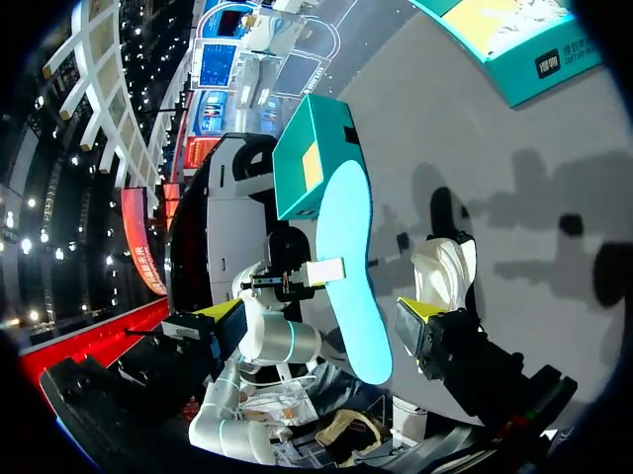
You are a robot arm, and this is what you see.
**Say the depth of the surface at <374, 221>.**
0.529 m.

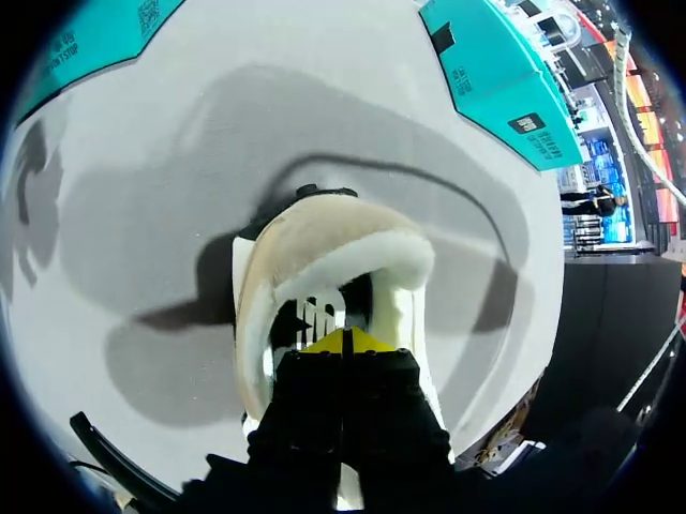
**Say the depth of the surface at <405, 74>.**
0.215 m.

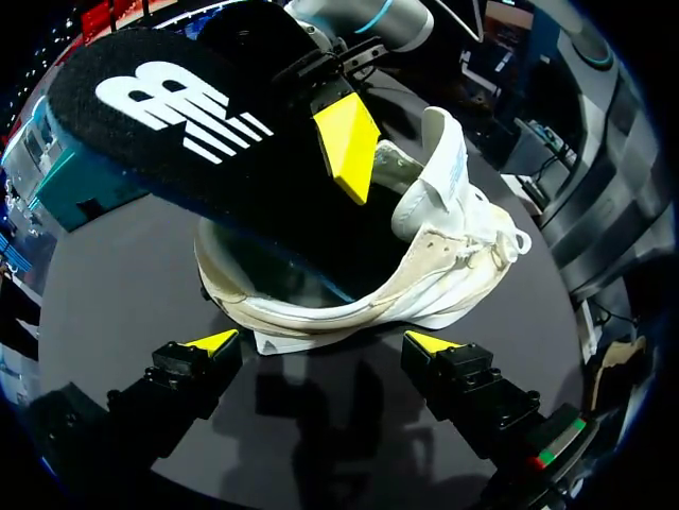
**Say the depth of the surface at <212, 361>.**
0.079 m.

